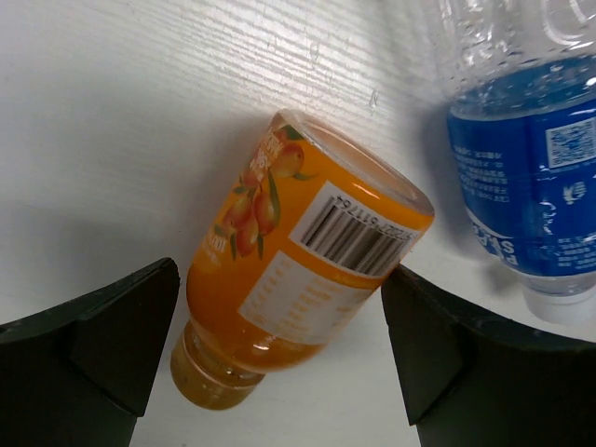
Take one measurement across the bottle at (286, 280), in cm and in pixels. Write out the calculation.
True size ≈ 5.3 cm
Opposite edges: (210, 228), (346, 322)
Size in pixels = √((346 - 210)² + (322 - 228)²) = 165 px
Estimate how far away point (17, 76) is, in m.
0.13
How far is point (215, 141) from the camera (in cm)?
15.4
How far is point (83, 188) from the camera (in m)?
0.15
